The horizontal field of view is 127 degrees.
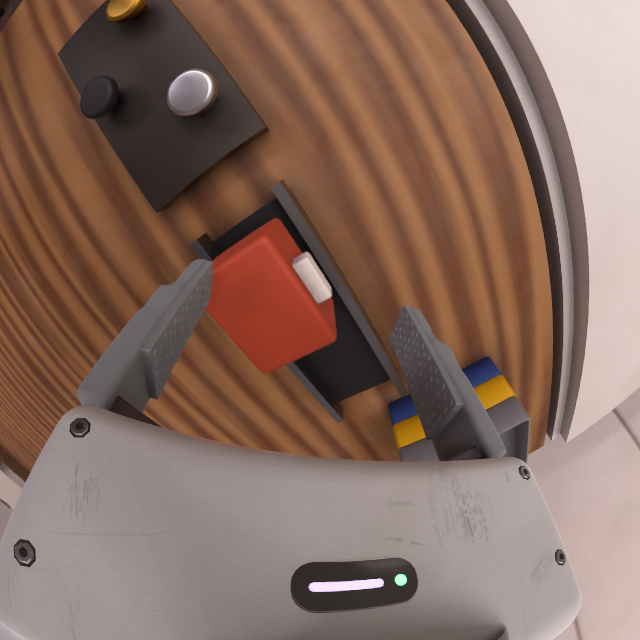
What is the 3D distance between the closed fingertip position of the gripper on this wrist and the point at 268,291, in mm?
29

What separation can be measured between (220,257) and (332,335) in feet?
0.296

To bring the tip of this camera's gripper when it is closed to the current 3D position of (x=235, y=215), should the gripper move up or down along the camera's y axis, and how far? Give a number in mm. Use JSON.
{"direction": "up", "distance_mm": 77}

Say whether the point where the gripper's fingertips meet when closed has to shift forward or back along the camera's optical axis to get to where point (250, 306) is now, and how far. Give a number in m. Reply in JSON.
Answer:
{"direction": "forward", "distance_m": 0.020}

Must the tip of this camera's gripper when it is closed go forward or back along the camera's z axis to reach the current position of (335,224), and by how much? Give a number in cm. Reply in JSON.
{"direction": "forward", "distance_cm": 8.2}

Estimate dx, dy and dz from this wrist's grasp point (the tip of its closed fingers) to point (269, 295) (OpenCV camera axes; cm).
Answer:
(-2.3, -0.4, 1.7)

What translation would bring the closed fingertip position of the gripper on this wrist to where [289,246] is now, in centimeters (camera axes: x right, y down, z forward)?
(-1.3, -3.7, 3.2)

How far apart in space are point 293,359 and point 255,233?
0.085m

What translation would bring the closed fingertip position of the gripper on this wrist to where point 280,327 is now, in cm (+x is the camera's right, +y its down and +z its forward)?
(-1.8, 1.4, 2.8)

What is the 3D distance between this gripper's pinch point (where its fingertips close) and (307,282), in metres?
0.026

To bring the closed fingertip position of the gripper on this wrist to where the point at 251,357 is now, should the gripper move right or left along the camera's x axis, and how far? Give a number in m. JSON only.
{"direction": "left", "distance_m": 0.039}

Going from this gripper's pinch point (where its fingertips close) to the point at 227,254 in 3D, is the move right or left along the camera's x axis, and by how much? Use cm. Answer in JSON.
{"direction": "left", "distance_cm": 5.1}

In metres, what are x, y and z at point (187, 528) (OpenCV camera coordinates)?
(-0.018, 0.029, 0.029)

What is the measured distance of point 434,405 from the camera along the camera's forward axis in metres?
0.102

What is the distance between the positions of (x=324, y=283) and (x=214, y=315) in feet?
0.230

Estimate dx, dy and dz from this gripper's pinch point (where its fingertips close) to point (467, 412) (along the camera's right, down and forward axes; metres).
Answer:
(0.057, 0.041, -0.059)

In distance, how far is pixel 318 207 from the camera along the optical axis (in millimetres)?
220

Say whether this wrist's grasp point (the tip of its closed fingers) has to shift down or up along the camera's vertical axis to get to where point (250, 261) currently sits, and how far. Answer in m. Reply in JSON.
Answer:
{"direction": "up", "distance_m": 0.022}

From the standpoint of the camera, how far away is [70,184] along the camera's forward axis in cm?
19.0

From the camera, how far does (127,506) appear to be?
0.093 feet
